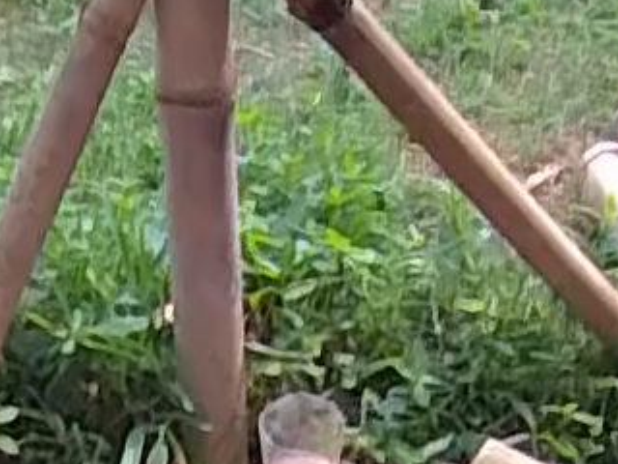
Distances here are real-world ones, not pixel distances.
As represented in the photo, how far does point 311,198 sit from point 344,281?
11.7 cm

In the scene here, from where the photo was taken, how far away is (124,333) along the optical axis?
101.6 cm

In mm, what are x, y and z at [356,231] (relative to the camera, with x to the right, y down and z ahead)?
(46, -1, 1183)

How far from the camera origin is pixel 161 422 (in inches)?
38.61

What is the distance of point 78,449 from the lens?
1.010m

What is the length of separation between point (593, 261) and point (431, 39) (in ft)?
2.485

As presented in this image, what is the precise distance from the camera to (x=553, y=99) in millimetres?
1620

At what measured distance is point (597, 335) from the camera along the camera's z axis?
1063mm

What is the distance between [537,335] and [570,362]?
1.56 inches

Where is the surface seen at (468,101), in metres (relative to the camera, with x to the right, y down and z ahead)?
(0.205, -0.167, 1.563)

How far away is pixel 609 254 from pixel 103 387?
0.473m

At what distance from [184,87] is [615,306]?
430mm

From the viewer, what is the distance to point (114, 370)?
1.040m

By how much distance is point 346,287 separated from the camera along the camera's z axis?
1138 mm

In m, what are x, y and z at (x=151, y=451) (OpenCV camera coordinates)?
(-0.123, 0.173, 0.966)

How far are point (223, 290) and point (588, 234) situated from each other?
1.166ft

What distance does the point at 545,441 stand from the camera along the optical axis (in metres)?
1.022

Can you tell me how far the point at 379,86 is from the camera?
0.922m
